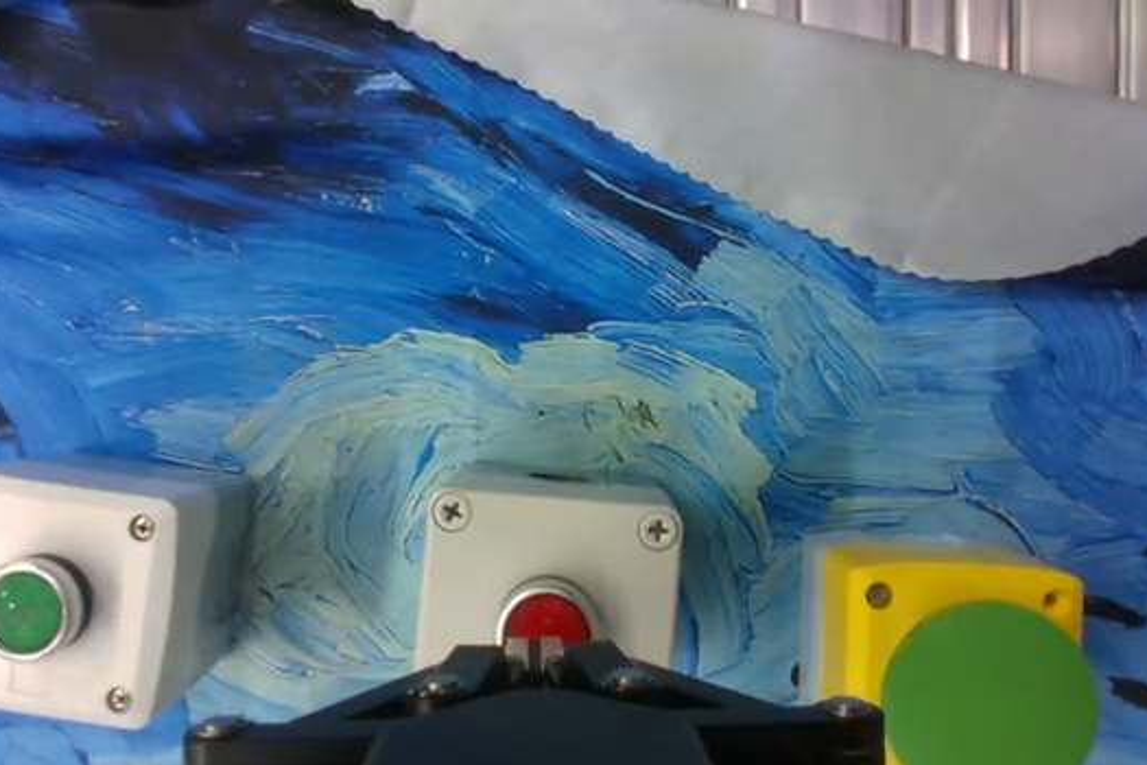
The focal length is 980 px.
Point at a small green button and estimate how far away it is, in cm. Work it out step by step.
Pixel: (990, 698)
Edges: (883, 693), (1095, 693)
Span in the image = 1095 − 883 = 212 px
Actual span ≈ 5.9 cm
Distance = focal length × actual span / span in the image = 980 × 5.9 / 212 = 27.3 cm
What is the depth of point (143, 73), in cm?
36.5
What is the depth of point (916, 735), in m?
0.281
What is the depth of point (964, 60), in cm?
36.3
